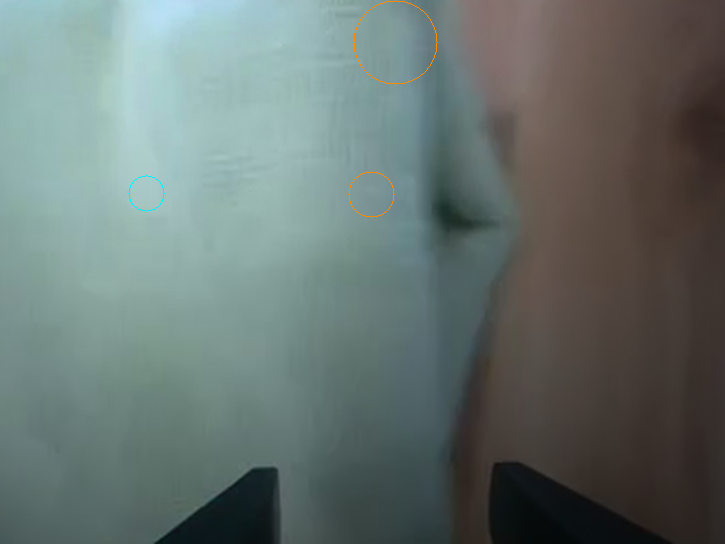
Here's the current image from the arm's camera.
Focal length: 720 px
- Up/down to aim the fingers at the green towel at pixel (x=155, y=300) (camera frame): Up.
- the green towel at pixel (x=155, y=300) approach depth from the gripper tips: 6.1 centimetres.
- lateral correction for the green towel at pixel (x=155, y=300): Left by 4.6 centimetres.
